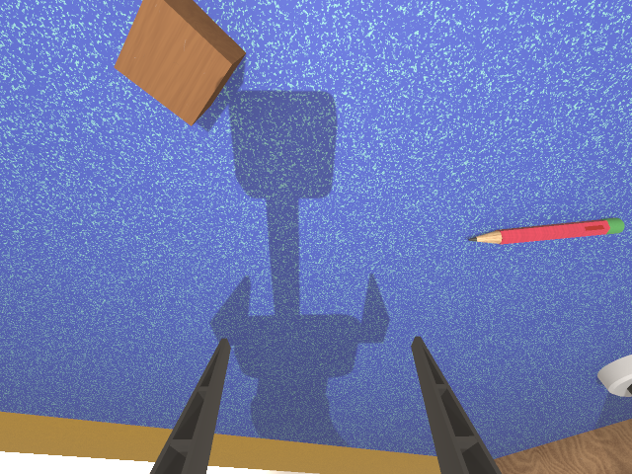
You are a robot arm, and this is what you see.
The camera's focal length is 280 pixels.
1. How far do you reckon the cube at (179, 56) is from the pencil at (553, 231)? Measure in cm. Roughly is fine. Leave out the unit.
23
2. Which one is deeper in the image, the pencil at (553, 231) or the spot at (467, 66)?
pencil at (553, 231)
3. In this image, is the cube at (179, 56) over 20 centimetres away from the camera?
nope
4. depth from camera for the spot at (419, 215)
Measure in cm. Roughly is fine. Leave out the unit.
18
5. What is the distance between the spot at (513, 359) and the spot at (391, 321), measured point to point? Measure in cm. Roughly is fine. Leave out the unit.
18
